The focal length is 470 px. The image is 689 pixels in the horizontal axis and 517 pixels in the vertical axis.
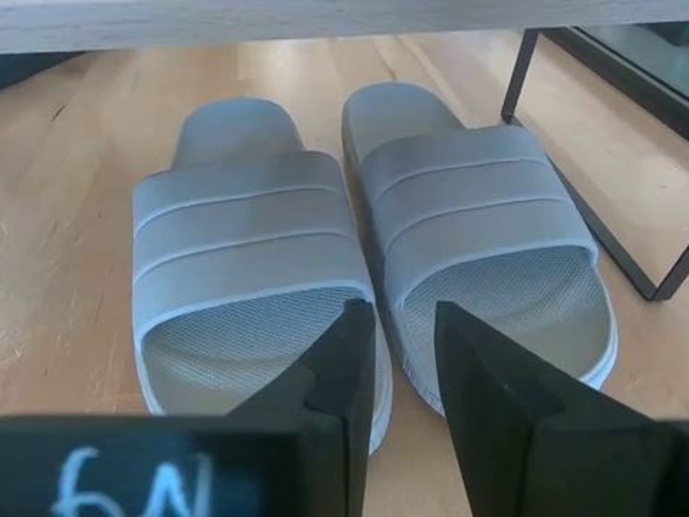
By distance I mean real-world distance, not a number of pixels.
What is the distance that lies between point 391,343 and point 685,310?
147 millimetres

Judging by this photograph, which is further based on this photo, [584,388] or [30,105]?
[30,105]

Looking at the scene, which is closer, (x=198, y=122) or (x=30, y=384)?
(x=30, y=384)

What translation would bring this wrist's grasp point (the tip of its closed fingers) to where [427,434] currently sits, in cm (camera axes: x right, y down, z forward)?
(1.9, 5.0, 7.2)

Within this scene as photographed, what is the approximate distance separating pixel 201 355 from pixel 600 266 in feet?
0.673

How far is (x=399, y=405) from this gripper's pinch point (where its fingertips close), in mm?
92

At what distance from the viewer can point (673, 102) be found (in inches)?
13.78

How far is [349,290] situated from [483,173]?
0.080m

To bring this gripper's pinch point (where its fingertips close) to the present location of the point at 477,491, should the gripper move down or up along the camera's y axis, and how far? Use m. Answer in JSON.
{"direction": "down", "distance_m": 0.022}

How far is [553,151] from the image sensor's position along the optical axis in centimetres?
33.2

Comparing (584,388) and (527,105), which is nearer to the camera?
(584,388)

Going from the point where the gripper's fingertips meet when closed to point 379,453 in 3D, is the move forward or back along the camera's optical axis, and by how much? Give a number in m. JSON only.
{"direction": "forward", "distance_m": 0.067}

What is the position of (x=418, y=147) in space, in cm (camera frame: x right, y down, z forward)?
(3.4, -5.2, 21.7)

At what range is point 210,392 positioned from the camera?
0.180 metres

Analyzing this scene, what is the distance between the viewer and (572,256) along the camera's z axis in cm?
20.4

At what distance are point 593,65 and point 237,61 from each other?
0.347 m

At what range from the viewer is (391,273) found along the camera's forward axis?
0.197 meters

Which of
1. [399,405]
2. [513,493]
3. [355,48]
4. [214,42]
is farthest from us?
[355,48]

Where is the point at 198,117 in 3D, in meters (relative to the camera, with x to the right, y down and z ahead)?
(-0.095, -0.093, 0.309)

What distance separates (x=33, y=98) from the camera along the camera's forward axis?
410 mm

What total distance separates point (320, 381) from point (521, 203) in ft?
0.519

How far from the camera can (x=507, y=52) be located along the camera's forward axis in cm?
47.9

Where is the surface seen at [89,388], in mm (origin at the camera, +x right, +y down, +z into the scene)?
(-107, 55, 199)

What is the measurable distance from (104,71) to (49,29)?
399 mm

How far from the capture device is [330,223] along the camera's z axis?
19.4 cm

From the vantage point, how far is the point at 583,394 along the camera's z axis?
0.210 ft

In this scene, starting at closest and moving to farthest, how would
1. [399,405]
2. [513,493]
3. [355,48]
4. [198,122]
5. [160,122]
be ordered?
[513,493]
[399,405]
[198,122]
[160,122]
[355,48]
